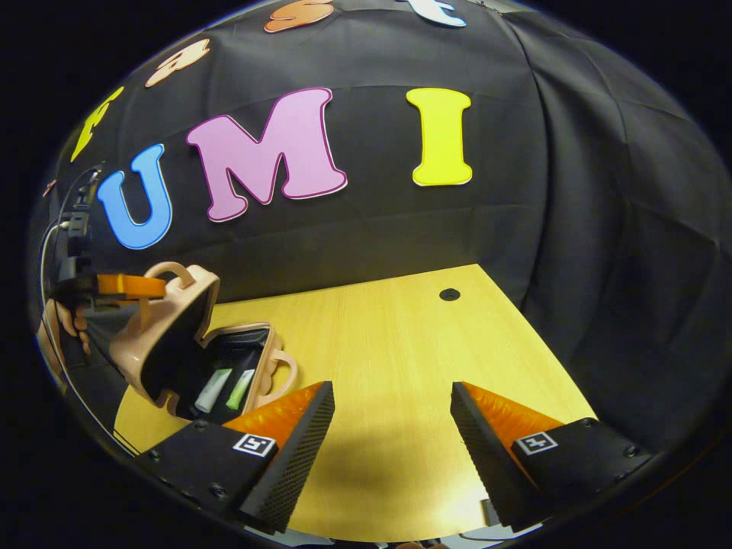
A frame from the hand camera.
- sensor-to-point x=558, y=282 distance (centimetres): 62
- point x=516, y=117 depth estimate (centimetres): 43
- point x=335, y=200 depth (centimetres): 54
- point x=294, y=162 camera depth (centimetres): 47
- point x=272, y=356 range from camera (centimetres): 46
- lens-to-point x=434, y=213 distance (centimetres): 58
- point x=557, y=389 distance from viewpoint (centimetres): 27
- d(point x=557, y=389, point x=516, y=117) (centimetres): 74
